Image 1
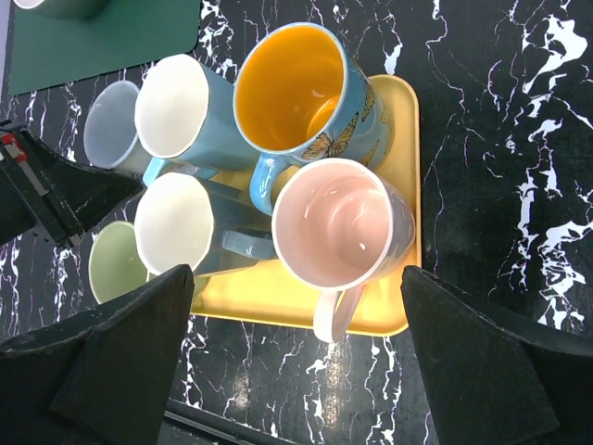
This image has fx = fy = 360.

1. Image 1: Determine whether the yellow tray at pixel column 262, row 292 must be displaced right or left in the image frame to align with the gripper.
right
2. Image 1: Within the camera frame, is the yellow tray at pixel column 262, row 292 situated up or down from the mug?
down
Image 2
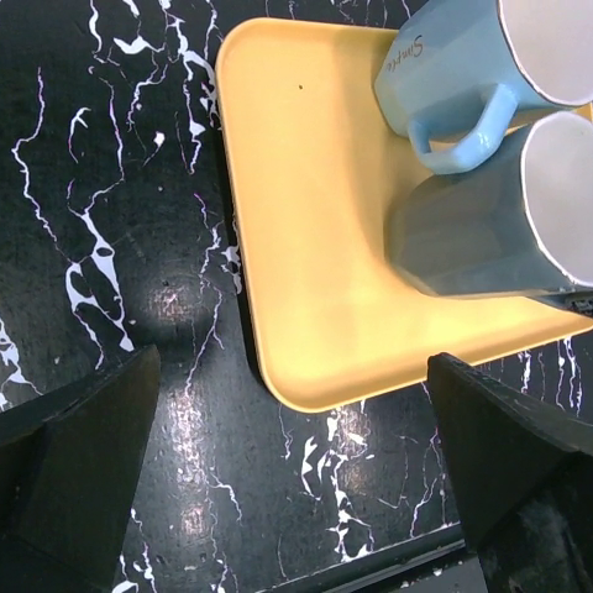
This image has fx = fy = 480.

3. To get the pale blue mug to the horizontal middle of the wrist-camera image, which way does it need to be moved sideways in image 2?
left
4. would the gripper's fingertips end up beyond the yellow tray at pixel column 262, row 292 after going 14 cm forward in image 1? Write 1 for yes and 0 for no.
1
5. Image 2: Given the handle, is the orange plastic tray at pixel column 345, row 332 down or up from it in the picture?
down
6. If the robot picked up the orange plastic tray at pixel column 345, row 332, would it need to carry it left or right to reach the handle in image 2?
right
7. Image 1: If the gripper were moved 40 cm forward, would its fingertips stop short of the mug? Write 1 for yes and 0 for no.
0
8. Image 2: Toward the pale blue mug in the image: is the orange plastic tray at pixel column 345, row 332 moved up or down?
up
